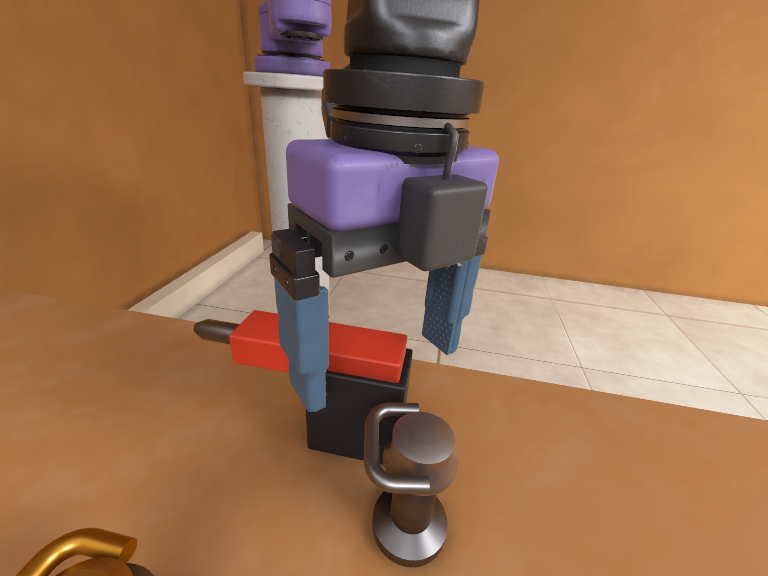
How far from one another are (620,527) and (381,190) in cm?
27.5

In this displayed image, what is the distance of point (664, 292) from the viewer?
221.7 centimetres

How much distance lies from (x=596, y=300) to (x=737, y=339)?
63.2 cm

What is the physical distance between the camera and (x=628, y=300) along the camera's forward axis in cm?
210.1

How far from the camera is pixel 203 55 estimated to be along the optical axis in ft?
5.713

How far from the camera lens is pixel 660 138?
1866 millimetres

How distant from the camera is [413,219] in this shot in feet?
0.493

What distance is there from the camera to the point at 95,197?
1311 mm

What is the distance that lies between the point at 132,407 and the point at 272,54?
21.69 inches

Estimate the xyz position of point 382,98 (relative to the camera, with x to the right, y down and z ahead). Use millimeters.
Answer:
(-1, -69, 133)

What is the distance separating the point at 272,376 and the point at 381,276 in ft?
6.007

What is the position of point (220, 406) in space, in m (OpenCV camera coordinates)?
(-0.141, 0.102, 0.315)

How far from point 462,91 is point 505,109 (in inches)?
82.43

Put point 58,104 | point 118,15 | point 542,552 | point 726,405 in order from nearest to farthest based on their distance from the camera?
1. point 542,552
2. point 58,104
3. point 118,15
4. point 726,405

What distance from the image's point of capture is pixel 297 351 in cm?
17.6

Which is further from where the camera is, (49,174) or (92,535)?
(49,174)

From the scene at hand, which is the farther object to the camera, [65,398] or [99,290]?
[99,290]

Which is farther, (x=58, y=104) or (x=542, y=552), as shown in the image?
(x=58, y=104)

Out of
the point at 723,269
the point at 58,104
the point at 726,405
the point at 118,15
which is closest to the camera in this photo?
the point at 58,104

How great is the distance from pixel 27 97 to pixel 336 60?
1.387 m

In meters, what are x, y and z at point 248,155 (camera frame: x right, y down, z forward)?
(-0.835, -0.817, 2.246)

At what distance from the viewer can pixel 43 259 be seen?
116.9 centimetres

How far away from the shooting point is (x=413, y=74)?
129mm
